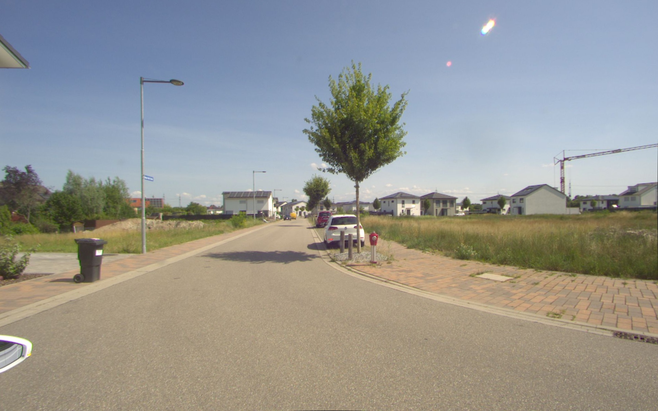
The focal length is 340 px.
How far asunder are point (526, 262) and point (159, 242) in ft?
52.5

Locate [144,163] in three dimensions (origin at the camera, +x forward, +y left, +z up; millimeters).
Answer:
(12801, 7034, 1749)

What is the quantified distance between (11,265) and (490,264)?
1201 centimetres

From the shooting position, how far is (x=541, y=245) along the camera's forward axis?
9568mm

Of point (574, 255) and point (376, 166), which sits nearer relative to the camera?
point (574, 255)

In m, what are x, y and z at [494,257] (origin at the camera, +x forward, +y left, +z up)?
(9.88, -4.84, -1.29)

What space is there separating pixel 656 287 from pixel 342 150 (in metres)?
8.43

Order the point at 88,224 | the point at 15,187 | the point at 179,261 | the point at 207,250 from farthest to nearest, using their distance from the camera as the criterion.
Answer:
1. the point at 88,224
2. the point at 15,187
3. the point at 207,250
4. the point at 179,261

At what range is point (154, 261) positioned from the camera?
10.7 m

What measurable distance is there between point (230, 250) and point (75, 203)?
48.0m

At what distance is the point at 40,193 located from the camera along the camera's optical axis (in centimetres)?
4399

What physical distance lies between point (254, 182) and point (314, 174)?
740 centimetres

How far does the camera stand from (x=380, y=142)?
11.1m

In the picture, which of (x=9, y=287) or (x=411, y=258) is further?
(x=411, y=258)

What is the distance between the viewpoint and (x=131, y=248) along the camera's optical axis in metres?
13.1

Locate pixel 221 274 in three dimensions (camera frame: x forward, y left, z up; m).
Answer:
(8.75, 2.81, -1.56)

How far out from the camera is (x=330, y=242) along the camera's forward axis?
1494cm

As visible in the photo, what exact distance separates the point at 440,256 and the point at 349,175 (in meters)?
4.11

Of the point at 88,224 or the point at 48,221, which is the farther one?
the point at 88,224

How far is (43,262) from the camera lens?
9.88m

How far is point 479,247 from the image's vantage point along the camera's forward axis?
36.5 feet

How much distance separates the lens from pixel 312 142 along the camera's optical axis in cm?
1269

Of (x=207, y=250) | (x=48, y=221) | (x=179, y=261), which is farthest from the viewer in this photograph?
(x=48, y=221)
